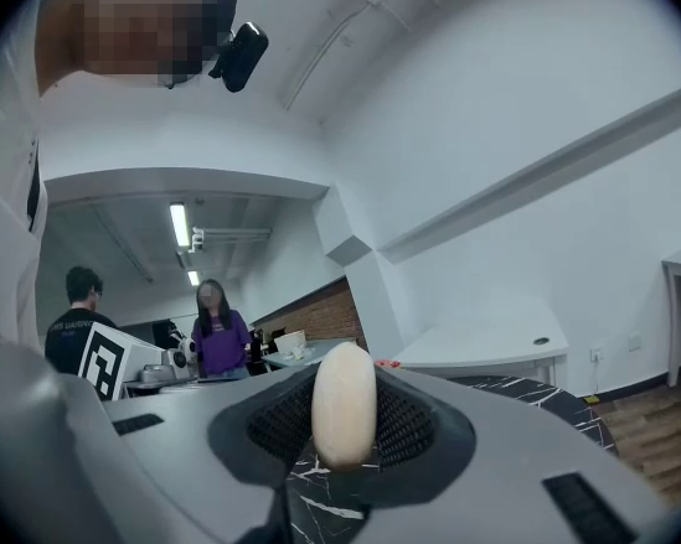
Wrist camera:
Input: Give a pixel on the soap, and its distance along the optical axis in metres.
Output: x=344, y=404, 0.08 metres
